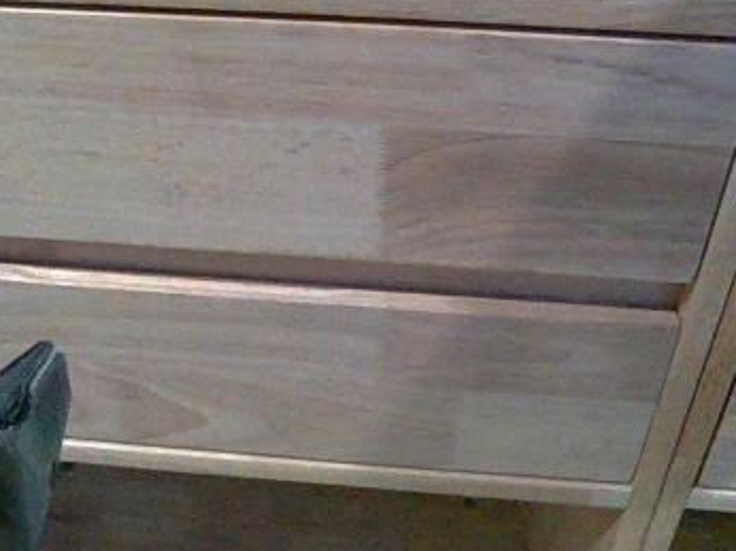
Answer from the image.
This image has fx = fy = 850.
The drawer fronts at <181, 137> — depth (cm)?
41.2
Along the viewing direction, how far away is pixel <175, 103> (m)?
0.401
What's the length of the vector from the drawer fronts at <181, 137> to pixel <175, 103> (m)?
0.019
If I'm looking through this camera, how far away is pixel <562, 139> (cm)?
40.2
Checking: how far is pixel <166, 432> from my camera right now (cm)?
54.3
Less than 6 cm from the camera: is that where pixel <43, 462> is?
no
